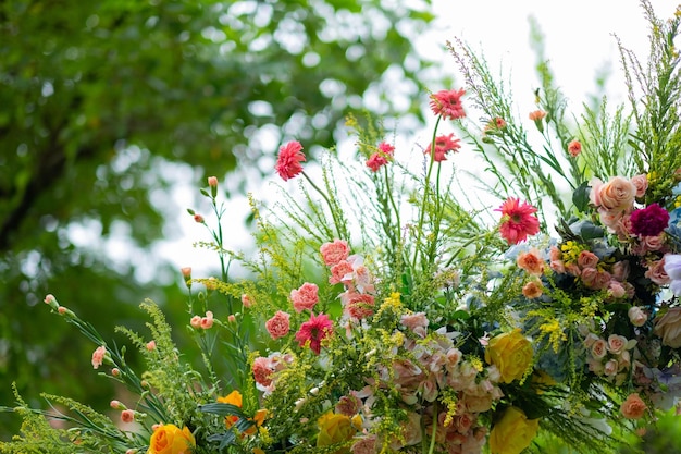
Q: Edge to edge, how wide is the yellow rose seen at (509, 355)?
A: 0.3 ft.
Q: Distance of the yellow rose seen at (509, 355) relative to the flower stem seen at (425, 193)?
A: 1.1 ft.
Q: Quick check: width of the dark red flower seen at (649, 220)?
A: 0.2 ft.
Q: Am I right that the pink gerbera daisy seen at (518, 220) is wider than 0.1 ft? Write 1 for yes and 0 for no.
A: 1
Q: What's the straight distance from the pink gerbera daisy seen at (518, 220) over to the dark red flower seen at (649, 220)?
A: 0.7 ft.
